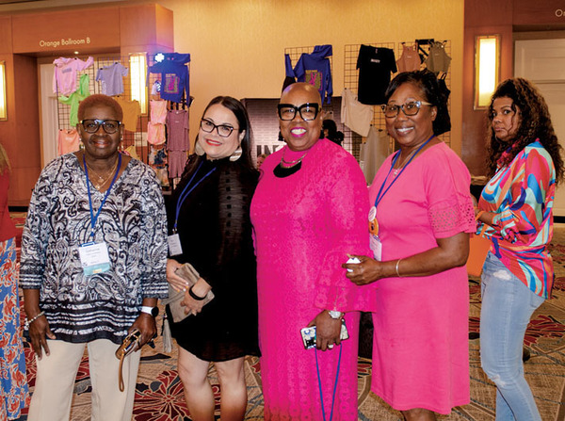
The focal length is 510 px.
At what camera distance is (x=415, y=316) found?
182 cm

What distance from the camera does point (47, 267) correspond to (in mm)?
1992

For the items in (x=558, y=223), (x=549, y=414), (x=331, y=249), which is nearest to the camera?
(x=331, y=249)

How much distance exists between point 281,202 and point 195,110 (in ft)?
31.4

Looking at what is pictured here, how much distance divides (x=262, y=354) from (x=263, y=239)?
509 mm

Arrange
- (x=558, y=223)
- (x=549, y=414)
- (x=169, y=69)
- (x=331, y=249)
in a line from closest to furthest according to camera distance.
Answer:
(x=331, y=249), (x=549, y=414), (x=169, y=69), (x=558, y=223)

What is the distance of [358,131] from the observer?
8.32m

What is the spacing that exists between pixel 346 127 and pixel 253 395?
7.02 m

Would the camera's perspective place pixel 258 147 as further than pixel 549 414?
Yes

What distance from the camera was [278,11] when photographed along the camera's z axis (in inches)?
412

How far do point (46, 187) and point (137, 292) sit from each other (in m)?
0.54

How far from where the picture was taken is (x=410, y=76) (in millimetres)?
1885

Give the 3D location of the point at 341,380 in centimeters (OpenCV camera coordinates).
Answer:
(23, 67, 200)

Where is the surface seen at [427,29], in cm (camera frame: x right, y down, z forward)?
(279, -349, 984)

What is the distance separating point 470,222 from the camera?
1736mm

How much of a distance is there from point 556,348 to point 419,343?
2742 mm

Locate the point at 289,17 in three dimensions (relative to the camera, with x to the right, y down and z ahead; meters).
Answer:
(0.14, -3.95, 10.44)

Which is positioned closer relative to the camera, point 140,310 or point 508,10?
point 140,310

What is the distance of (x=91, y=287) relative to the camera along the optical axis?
1.97 m

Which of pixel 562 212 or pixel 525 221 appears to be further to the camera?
pixel 562 212

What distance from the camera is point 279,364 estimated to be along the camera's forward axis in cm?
207

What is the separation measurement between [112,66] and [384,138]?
493 cm

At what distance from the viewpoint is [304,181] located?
197 centimetres
